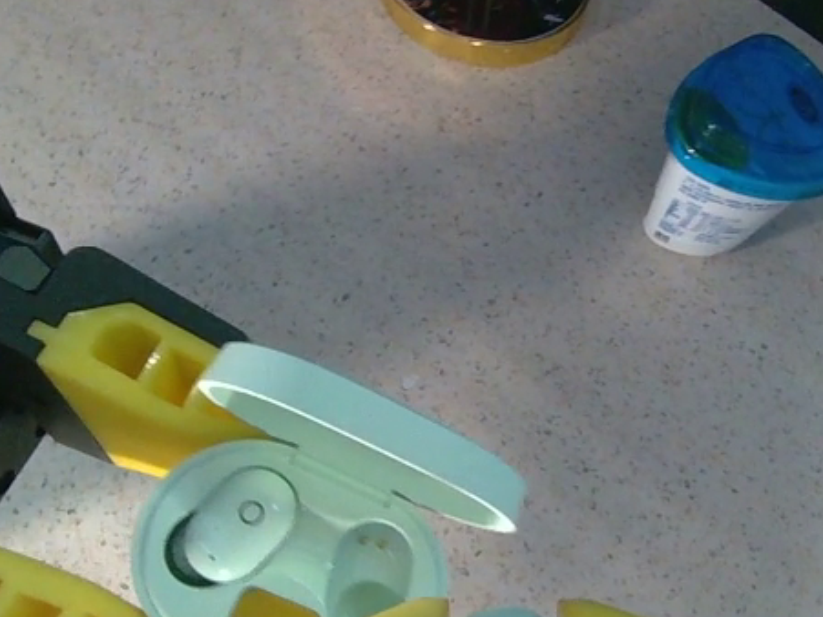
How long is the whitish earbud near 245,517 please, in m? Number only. 0.025
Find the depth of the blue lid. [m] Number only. 0.375
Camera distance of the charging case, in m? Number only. 0.140
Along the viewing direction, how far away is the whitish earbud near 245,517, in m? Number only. 0.128
